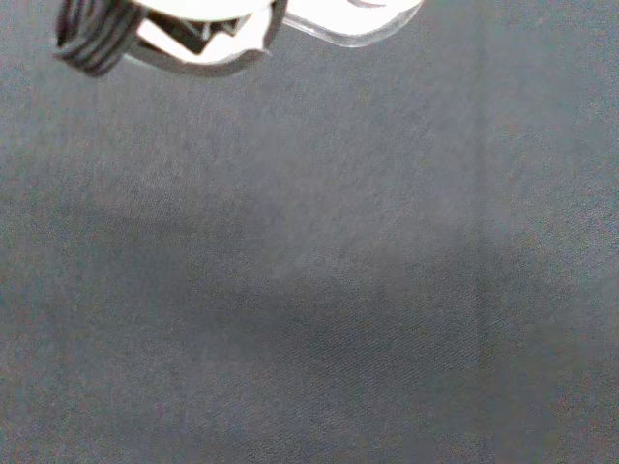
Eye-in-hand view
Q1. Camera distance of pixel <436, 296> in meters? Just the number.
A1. 0.195

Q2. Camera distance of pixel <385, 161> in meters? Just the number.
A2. 0.217

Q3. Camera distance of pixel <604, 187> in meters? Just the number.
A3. 0.229

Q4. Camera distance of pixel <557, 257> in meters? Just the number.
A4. 0.210

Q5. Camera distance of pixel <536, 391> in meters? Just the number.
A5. 0.186

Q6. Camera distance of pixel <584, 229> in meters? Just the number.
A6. 0.218

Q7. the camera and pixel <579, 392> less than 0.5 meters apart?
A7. yes

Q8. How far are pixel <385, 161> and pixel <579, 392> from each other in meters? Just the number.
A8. 0.100

